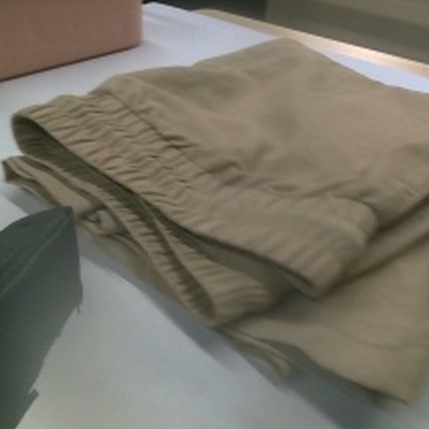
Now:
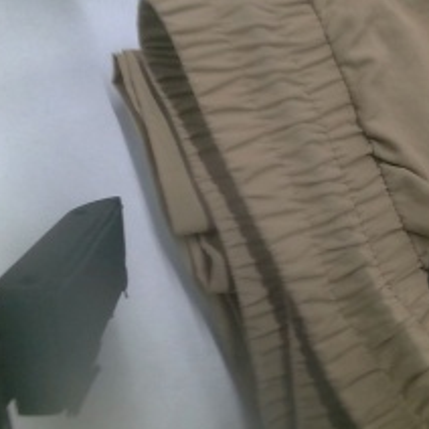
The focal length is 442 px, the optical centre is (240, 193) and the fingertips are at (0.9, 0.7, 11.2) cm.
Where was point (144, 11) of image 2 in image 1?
[16, 124]
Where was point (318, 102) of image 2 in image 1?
[131, 130]
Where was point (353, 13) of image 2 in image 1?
[133, 91]
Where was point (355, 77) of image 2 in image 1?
[147, 116]
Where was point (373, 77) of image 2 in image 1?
[157, 113]
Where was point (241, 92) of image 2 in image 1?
[85, 133]
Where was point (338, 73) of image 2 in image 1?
[137, 117]
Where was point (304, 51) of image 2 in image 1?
[114, 112]
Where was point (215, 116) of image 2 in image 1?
[73, 146]
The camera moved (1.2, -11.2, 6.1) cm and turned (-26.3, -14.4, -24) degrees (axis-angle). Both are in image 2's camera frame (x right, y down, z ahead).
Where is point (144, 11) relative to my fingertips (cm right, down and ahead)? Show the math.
In image 1: (16, 124)
Lens distortion: small
Without the rotation = (16, 124) rotated by (26.3, 14.4, 24) degrees = (204, -178)
Shift in y = -178 - 11 = -189 px
Pixels from centre = -178 - 193 = -371 px
Depth = (focal length * move down - pixels from centre * move ahead) / shift = (442 * (-11.2) - (-371) * 6.1) / (-189) = (-4950.4 - (-2263.1)) / (-189) = -2687.3 / (-189) = 14.2 cm
Right of the camera = (x - centre x) * depth / focal length = (144 - 240) * 14.2 / 442 = -3.1 cm
Down from the camera = (y - centre y) * depth / focal length = (11 - 193) * 14.2 / 442 = -5.8 cm
Offset = (right, down, depth) - fingertips = (-3.1, -5.8, 14.2) - (0.9, 0.7, 11.2) = (-4.0, -6.5, 3.0) cm
Would the fingertips close on that exact spot? no
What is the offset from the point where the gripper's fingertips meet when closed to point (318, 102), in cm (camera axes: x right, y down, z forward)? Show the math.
In image 1: (131, 130)
Lens distortion: small
Without the rotation = (131, 130) rotated by (26.3, 14.4, 24) degrees = (322, -125)
Shift in y = -125 - 102 = -227 px
Pixels from centre = -125 - 193 = -318 px
Depth = (focal length * move down - pixels from centre * move ahead) / shift = (442 * (-11.2) - (-318) * 6.1) / (-227) = (-4950.4 - (-1939.8)) / (-227) = -3010.6 / (-227) = 13.3 cm
Right of the camera = (x - centre x) * depth / focal length = (318 - 240) * 13.3 / 442 = 2.3 cm
Down from the camera = (y - centre y) * depth / focal length = (102 - 193) * 13.3 / 442 = -2.7 cm
Offset = (right, down, depth) - fingertips = (2.3, -2.7, 13.3) - (0.9, 0.7, 11.2) = (1.4, -3.4, 2.1) cm
Would the fingertips close on that exact spot? no
